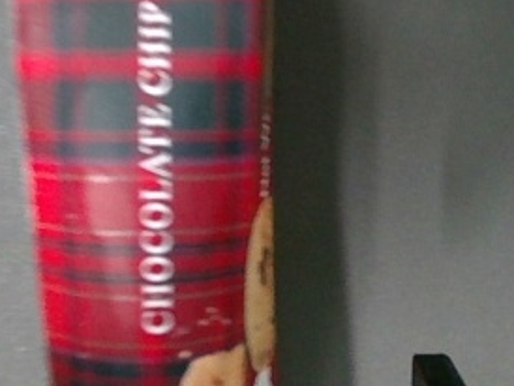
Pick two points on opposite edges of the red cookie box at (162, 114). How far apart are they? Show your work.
Real span: about 3.9 cm
Opposite edges: (22, 117), (270, 113)
Span in pixels = sqrt((270 - 22)^2 + (117 - 113)^2) = 248 px
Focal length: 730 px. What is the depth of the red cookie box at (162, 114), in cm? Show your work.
Distance from the camera = focal length * real span / span in pixels = 730 * 3.9 / 248 = 11.5 cm
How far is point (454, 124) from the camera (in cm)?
20.1
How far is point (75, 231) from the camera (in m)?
0.11
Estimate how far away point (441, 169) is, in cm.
20.3
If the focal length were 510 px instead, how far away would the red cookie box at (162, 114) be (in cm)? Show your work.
Distance from the camera = focal length * real span / span in pixels = 510 * 3.9 / 248 = 8.0 cm
